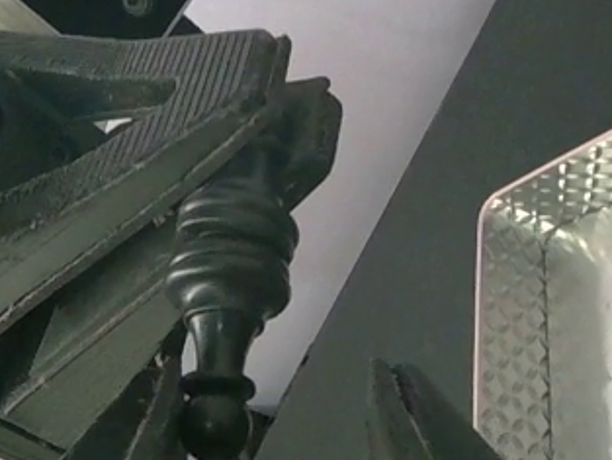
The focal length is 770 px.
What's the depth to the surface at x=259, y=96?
The camera is 0.101 metres from the surface at x=259, y=96.
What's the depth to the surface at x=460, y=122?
The camera is 0.535 metres from the surface at x=460, y=122.
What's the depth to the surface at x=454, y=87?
The camera is 0.559 metres from the surface at x=454, y=87.
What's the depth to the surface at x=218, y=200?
The camera is 0.099 metres from the surface at x=218, y=200.
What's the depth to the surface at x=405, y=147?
The camera is 0.648 metres from the surface at x=405, y=147.
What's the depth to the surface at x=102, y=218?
The camera is 0.108 metres from the surface at x=102, y=218.
